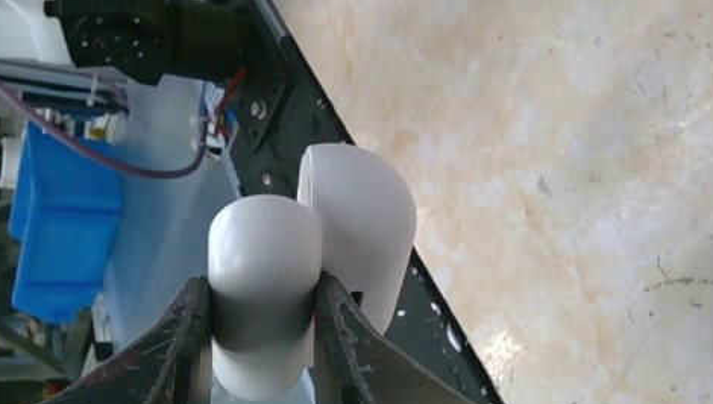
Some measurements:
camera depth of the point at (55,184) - 76.9 cm
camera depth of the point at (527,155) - 28.9 cm
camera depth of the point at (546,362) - 27.4 cm
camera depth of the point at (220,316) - 13.1 cm
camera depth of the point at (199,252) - 58.5 cm
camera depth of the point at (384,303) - 16.4 cm
